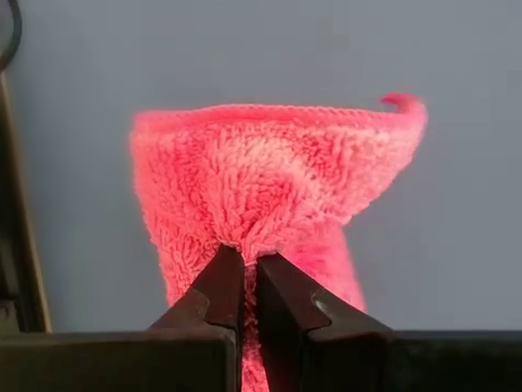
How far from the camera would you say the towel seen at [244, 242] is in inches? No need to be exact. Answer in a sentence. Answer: Its depth is about 4 inches.
